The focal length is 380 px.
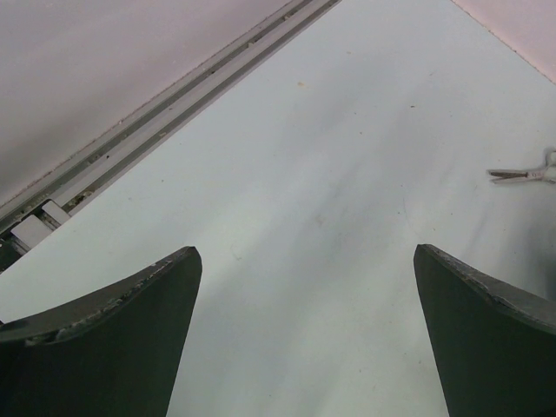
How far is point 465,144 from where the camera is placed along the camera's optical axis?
469 millimetres

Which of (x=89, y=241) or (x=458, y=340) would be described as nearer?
(x=458, y=340)

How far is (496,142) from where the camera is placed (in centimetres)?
48.2

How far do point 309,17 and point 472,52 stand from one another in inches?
10.05

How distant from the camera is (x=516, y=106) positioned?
52.0 cm

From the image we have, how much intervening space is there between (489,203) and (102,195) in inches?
16.85

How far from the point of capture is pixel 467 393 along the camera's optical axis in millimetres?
96

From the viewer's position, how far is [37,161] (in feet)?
1.202

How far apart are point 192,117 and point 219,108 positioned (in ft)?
0.101

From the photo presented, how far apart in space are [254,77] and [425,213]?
250mm

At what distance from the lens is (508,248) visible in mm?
422

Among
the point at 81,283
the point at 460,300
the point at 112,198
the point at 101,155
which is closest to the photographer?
the point at 460,300

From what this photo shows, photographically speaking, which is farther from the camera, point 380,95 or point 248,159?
point 380,95

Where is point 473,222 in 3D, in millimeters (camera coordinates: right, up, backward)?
(232, -17, -425)

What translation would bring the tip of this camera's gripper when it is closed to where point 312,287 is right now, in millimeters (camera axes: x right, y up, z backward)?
(22, -56, -208)

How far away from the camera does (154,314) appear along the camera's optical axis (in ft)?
0.359

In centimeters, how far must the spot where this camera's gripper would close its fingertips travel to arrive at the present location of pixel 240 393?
21.4

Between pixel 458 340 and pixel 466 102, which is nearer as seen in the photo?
pixel 458 340

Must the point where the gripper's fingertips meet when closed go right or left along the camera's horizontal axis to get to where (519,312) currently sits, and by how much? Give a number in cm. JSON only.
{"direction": "right", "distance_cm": 4.0}

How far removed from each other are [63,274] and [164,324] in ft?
0.806

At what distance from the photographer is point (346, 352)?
1.115 feet

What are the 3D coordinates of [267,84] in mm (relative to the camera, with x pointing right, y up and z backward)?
(-12, 143, -435)

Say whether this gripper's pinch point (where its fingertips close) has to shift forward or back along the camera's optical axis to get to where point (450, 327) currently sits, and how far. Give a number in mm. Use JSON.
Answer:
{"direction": "back", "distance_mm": 41}

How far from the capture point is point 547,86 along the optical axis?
0.555m

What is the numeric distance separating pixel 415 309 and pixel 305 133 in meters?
0.223

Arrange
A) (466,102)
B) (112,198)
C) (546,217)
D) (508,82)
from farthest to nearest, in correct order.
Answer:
(508,82) → (466,102) → (546,217) → (112,198)

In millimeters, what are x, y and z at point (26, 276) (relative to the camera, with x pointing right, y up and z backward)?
(-199, -54, -313)
